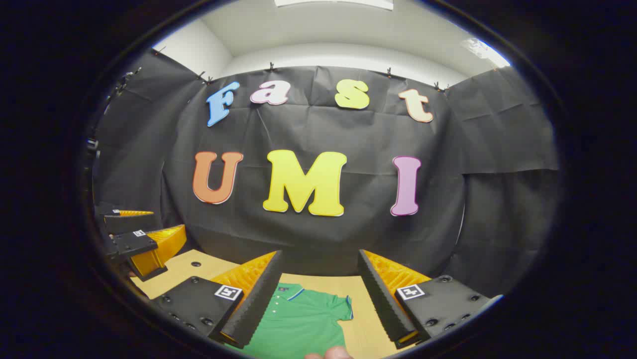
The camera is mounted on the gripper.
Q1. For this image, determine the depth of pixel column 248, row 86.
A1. 718 mm

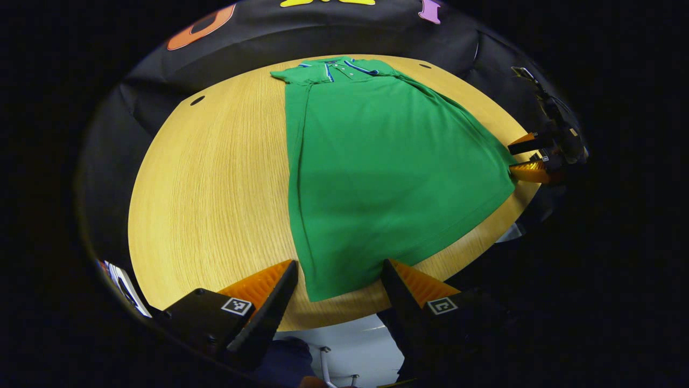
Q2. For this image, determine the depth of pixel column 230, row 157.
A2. 183 mm

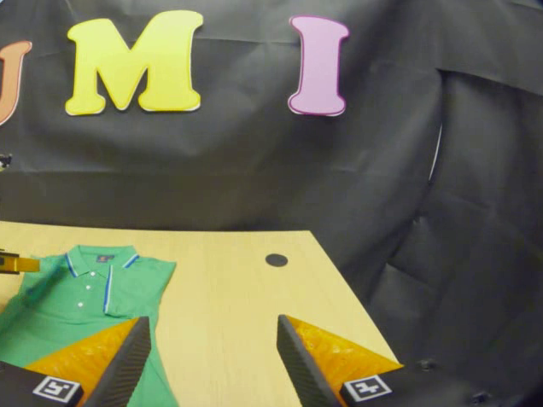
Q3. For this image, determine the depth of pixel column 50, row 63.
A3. 438 mm

